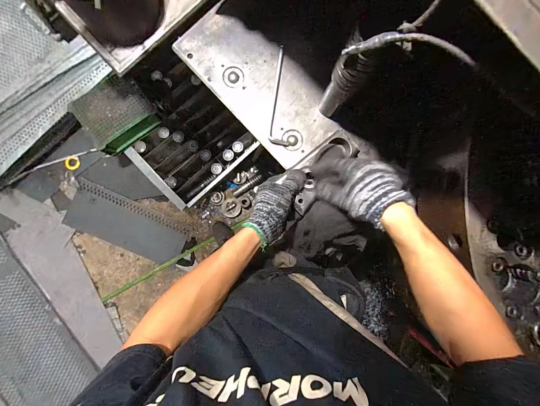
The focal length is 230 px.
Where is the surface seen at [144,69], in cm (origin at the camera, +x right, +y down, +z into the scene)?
(-60.1, -63.8, 111.6)

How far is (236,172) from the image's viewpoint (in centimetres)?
132.5

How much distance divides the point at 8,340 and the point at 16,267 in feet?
1.375

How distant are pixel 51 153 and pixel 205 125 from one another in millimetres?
903

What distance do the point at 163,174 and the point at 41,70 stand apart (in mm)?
754

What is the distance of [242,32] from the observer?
0.463 m

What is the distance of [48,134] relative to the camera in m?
1.213

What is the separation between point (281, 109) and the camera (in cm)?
46.9

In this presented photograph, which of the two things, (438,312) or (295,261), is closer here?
(438,312)

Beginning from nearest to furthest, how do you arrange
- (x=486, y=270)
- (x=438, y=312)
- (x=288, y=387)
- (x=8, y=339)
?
(x=288, y=387)
(x=438, y=312)
(x=486, y=270)
(x=8, y=339)

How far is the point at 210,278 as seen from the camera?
1.132 feet

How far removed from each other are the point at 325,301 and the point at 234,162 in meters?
1.011

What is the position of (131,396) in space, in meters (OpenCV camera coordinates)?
(-0.128, 0.179, 0.217)

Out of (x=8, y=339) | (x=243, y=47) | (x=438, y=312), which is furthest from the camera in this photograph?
(x=8, y=339)

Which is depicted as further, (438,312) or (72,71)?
(72,71)

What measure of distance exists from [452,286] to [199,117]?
1209mm

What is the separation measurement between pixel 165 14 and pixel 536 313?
85.7cm

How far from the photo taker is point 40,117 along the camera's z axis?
1.170 metres

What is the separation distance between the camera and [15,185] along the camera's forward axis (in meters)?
1.274

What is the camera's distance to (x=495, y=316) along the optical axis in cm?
28.0

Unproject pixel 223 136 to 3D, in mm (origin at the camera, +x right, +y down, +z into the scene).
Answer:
(-252, -364, 1272)

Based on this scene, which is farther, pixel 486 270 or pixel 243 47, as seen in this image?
pixel 243 47

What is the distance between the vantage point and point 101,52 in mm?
489
